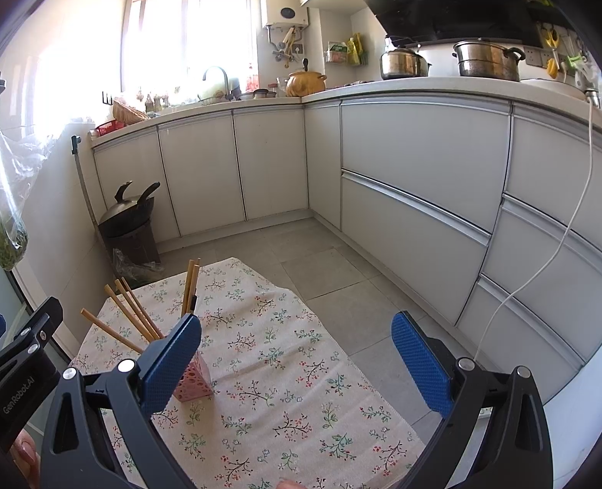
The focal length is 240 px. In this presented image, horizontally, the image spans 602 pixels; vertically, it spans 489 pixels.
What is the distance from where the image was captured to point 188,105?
4.431ft

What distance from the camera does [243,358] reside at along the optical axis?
38.8 centimetres

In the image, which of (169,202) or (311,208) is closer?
(169,202)

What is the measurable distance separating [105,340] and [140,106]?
5.270 ft

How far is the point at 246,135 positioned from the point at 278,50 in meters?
0.920

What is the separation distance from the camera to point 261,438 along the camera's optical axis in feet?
0.841

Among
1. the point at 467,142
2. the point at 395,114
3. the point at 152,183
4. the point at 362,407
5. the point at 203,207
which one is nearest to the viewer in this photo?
the point at 362,407

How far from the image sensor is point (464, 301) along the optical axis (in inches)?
21.74

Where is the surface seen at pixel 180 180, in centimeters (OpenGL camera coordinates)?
(-63.5, 33.9, -110.3)

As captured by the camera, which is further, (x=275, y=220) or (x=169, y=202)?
(x=275, y=220)

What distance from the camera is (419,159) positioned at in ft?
1.973

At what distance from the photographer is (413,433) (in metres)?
0.242

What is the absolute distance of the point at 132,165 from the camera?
0.946 m

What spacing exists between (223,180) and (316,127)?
22.36 inches

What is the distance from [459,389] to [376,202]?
0.867 meters

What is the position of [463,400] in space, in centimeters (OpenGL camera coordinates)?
(4.9, -4.7, -4.7)

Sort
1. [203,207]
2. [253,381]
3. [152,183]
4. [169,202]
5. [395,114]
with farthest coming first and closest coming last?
1. [203,207]
2. [169,202]
3. [152,183]
4. [395,114]
5. [253,381]

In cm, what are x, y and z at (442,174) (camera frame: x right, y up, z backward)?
(38.4, 19.2, -54.1)

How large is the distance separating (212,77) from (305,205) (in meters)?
1.078

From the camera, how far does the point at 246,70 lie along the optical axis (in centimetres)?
139.8

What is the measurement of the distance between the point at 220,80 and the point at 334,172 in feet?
3.357

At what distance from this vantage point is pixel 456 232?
0.543 metres

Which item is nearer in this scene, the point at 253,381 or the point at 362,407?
the point at 362,407
